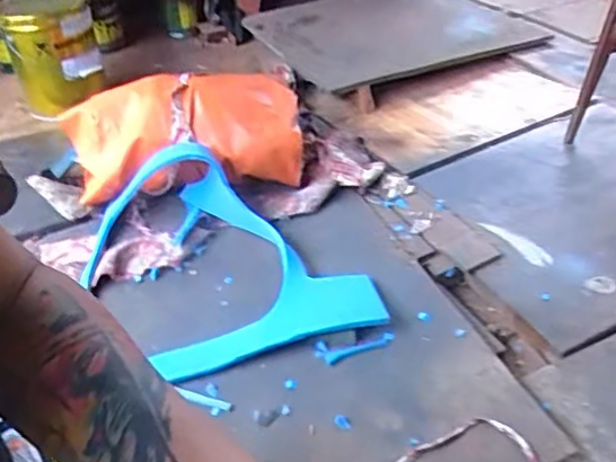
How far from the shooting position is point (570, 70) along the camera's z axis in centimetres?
211.5

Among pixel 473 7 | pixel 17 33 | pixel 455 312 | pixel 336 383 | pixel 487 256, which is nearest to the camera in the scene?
pixel 336 383

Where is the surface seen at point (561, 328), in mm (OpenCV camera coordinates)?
(483, 186, 1205)

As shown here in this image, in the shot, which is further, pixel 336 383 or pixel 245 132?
pixel 245 132

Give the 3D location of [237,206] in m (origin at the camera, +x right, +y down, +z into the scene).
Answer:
(-0.164, -0.056, 1.471)

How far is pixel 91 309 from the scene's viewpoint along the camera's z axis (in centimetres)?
35.8

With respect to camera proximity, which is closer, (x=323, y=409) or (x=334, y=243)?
(x=323, y=409)

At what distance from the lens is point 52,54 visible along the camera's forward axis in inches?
84.26

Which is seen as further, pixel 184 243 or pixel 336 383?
pixel 184 243

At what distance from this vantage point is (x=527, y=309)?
4.136 ft

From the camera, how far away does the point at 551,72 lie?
2179mm

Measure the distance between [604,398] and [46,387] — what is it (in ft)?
3.34

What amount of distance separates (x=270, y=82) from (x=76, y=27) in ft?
3.23

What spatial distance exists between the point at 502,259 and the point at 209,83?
2.735 ft

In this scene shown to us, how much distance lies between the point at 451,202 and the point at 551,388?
56.9 centimetres

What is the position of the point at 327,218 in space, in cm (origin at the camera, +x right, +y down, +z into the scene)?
(4.7, -3.1, 151.2)

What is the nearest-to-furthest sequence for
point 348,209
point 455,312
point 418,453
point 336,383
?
point 418,453 → point 336,383 → point 455,312 → point 348,209

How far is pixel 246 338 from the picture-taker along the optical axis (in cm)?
123.8

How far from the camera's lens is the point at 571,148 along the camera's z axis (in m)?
1.62

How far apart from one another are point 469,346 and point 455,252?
282mm

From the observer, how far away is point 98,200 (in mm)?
1604

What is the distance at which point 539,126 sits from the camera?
1741mm

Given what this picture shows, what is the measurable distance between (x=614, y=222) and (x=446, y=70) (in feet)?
3.12
